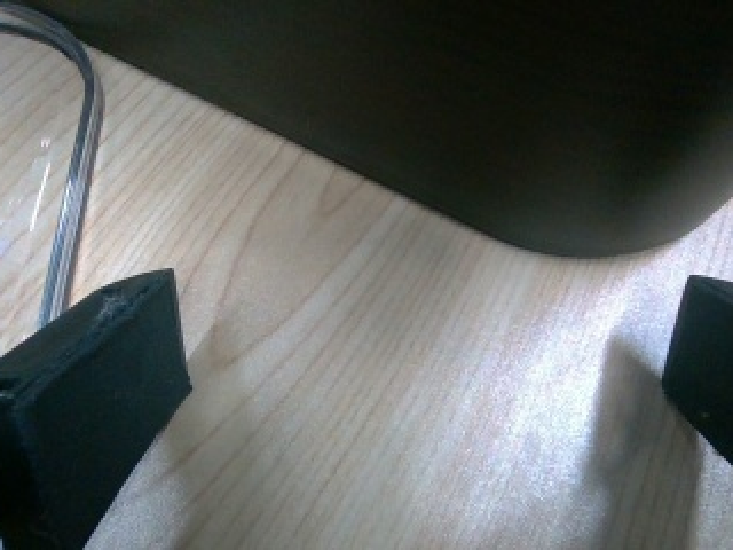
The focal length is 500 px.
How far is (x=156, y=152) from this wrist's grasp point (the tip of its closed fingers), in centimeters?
7.2

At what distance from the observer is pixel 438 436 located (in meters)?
0.090

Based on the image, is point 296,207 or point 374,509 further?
point 296,207

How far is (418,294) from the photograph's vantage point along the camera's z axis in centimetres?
10.2

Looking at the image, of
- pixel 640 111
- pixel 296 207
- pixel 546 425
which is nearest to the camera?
pixel 640 111

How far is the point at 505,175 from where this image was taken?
0.087m

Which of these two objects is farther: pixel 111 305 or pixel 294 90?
pixel 294 90

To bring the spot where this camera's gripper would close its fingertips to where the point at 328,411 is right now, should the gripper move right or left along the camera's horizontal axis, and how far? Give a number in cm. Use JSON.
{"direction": "left", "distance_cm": 1.9}

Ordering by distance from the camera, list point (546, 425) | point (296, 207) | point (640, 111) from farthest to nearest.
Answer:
point (296, 207)
point (546, 425)
point (640, 111)

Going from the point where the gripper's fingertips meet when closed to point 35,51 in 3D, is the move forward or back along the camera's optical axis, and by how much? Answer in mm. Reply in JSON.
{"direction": "forward", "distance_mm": 19}

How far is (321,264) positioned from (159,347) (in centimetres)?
3.8

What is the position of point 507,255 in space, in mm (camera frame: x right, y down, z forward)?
(30, -4, 105)

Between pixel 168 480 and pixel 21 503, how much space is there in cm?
3.3

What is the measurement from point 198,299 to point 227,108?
0.161 ft

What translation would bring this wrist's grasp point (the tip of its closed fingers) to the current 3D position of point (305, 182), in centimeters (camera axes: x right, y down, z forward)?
(-2.6, -2.9, 0.1)

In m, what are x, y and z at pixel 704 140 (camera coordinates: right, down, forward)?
(0.048, -0.019, 0.070)

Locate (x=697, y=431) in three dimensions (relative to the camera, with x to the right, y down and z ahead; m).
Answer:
(0.061, 0.029, 0.089)

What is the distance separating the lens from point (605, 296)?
0.330 ft

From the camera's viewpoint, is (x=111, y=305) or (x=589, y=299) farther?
(x=589, y=299)

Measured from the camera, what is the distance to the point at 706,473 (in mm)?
86

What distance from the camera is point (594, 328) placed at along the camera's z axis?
9.8 cm

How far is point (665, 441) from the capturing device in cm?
8.9

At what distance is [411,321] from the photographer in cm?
9.9

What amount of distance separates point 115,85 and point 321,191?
0.063 metres

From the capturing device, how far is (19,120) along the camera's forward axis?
0.123 metres

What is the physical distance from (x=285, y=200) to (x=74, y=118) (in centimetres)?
5.9

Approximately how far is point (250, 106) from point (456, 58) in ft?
0.190
